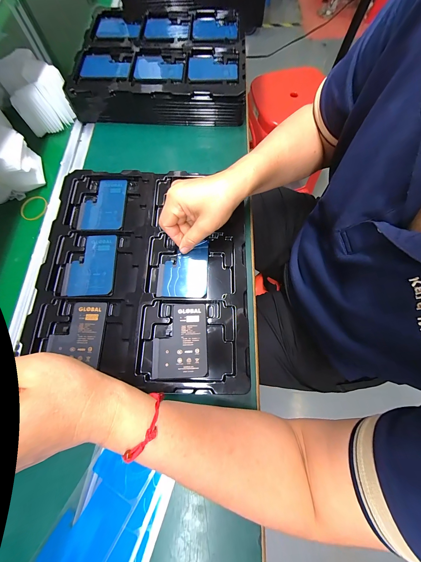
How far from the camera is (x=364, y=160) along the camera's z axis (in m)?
0.215

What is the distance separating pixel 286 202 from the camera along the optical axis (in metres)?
0.476

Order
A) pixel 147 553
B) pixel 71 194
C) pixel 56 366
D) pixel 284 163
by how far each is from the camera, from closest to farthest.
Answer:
pixel 56 366, pixel 147 553, pixel 284 163, pixel 71 194

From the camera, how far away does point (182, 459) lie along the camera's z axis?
0.184m

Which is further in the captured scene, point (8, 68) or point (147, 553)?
point (8, 68)

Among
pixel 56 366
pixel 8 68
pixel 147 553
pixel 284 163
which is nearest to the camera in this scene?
pixel 56 366

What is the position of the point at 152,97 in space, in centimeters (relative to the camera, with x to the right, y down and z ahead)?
(-10.1, -32.1, 39.2)

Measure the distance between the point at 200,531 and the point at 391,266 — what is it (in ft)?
1.056

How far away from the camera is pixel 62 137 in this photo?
429mm

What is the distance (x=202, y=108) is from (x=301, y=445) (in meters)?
0.520

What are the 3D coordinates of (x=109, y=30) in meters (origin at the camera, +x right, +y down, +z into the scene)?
(-0.208, -0.513, 0.461)

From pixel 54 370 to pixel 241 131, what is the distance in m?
0.466

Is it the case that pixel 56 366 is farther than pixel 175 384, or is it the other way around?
pixel 175 384

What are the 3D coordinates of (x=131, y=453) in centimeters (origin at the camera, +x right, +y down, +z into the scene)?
(-6.2, 13.3, 17.4)

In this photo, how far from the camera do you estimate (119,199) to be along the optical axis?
347 millimetres

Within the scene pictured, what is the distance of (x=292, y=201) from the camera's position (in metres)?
0.481

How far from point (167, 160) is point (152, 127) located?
0.293 ft

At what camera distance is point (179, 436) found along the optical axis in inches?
7.33

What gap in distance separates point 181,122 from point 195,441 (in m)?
0.497

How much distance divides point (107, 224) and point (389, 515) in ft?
1.366

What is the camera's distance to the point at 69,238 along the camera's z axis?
324 mm

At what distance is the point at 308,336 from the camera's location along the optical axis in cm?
43.3

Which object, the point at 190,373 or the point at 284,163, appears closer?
the point at 190,373
